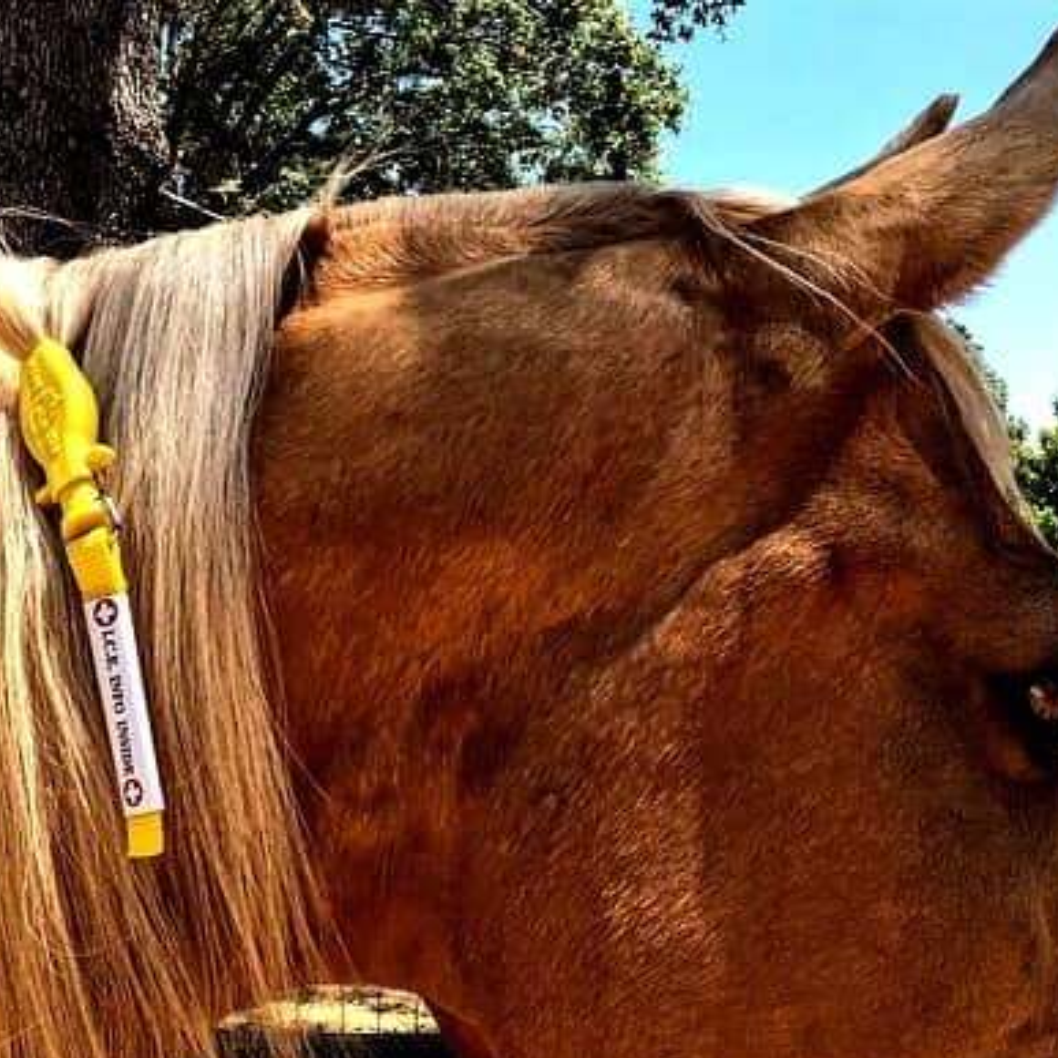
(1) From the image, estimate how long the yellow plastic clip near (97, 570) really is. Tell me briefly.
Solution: Approximately 19.5cm.
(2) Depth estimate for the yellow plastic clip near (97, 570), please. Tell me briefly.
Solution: The depth is 80.0cm.
